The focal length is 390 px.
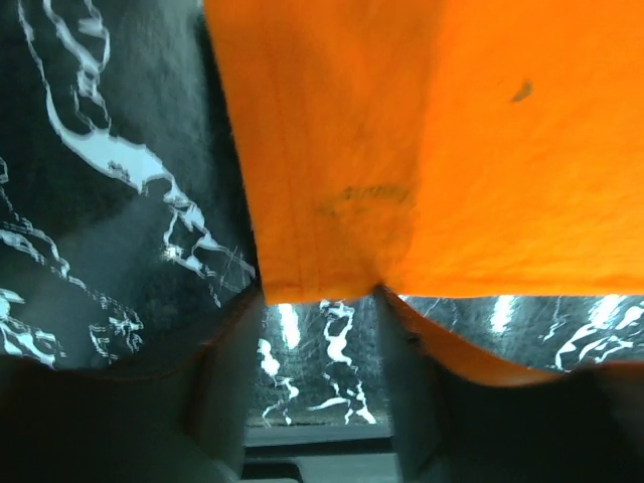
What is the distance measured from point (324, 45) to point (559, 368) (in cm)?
18.2

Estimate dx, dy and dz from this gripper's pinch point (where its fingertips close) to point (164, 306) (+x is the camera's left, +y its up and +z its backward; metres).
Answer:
(0.061, -0.005, -0.006)

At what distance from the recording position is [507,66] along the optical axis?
0.318ft

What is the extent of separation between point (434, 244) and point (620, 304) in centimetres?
9.0

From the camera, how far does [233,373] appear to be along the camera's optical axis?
0.331 feet

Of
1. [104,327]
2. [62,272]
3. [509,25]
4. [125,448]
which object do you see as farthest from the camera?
[104,327]

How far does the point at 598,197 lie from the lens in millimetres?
121

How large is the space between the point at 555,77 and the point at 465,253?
0.192 feet

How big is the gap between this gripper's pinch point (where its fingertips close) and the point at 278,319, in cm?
2.4

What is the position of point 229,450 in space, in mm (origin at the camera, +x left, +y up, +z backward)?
(24, -52, -98)

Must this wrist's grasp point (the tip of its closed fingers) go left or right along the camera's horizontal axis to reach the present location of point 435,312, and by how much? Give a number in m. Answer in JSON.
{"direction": "right", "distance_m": 0.047}

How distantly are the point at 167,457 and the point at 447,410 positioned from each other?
0.047 metres

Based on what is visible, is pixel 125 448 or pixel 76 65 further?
pixel 76 65

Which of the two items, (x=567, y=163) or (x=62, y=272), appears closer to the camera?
(x=567, y=163)

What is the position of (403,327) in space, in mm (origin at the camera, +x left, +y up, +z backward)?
(-20, -21, -100)

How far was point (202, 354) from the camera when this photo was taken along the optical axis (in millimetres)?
81

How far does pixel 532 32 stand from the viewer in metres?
0.092

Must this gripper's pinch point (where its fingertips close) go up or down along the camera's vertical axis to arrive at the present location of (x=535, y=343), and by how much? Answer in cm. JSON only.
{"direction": "down", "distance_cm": 2.5}

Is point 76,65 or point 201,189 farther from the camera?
point 201,189

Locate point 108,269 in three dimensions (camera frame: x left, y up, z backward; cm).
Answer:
(7.8, -0.9, -14.2)

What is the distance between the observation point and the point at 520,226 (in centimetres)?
12.8

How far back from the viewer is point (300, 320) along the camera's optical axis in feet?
0.531

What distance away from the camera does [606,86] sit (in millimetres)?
100

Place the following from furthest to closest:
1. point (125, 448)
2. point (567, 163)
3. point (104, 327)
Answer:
point (104, 327) > point (567, 163) > point (125, 448)

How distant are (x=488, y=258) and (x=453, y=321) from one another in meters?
0.038

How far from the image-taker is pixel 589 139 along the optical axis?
109mm

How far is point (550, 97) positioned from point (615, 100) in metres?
0.017
